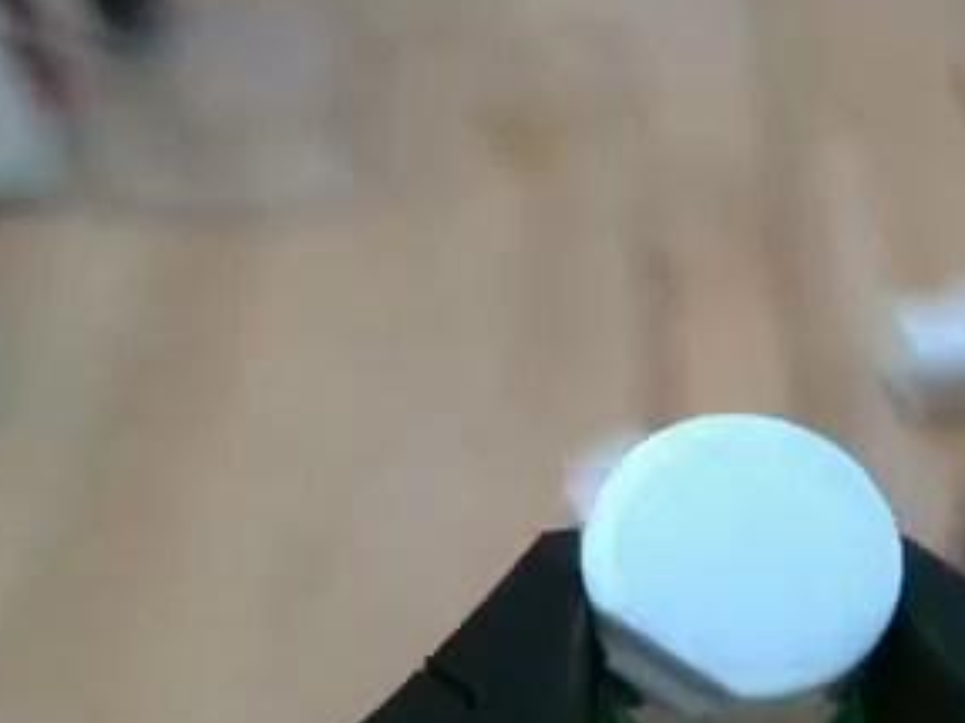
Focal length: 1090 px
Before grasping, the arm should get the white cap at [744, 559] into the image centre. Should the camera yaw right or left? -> right
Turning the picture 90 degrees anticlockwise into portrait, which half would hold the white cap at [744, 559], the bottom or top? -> top
